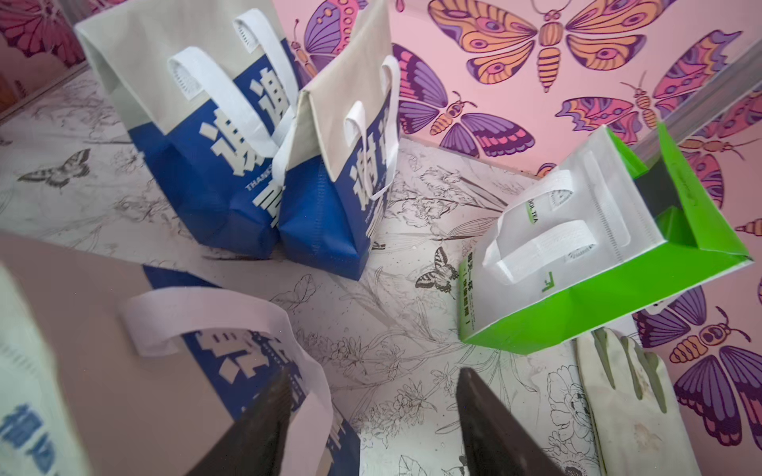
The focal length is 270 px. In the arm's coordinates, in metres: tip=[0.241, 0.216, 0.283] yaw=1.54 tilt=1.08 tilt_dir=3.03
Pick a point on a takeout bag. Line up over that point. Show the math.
Takeout bag: pixel (334, 162)
Going straight down, the gripper lands at: (339, 420)
Error right in the image ≈ -0.029 m
Error up in the image ≈ 0.172 m
Image right, in the arm's axes = (cos(yaw), sin(yaw)) = (cos(1.54), sin(1.54)) = (0.031, 1.000)
Image up, in the arm's axes = (-sin(yaw), cos(yaw)) = (-1.000, 0.031)
Move = error right · image right + error up · image up = -0.029 · (0.031, 1.000) + 0.172 · (-1.000, 0.031) = (-0.173, -0.024) m
Target = tip + move = (0.241, 0.216) + (-0.173, -0.024) = (0.068, 0.192) m
Distance to move = √((-0.173)² + (-0.024)²) = 0.175 m
Lined up to begin with (within 0.02 m)? 0.175 ≥ 0.02, so no
